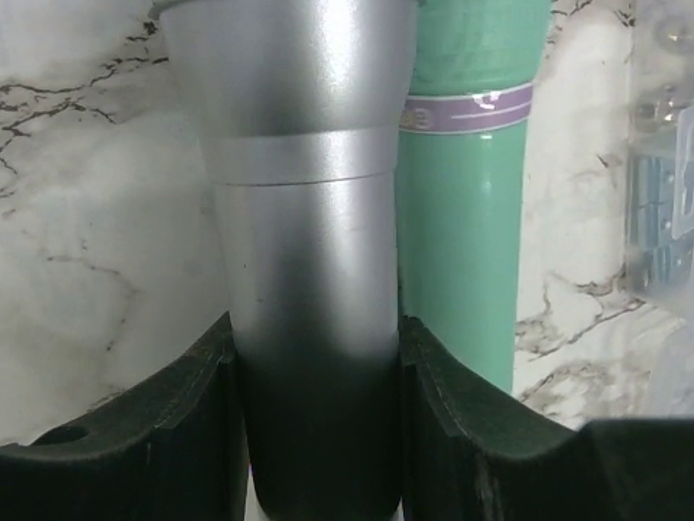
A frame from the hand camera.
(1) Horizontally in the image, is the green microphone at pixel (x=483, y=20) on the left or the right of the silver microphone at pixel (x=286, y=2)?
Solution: right
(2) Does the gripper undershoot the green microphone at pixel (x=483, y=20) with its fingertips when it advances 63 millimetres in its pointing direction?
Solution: No
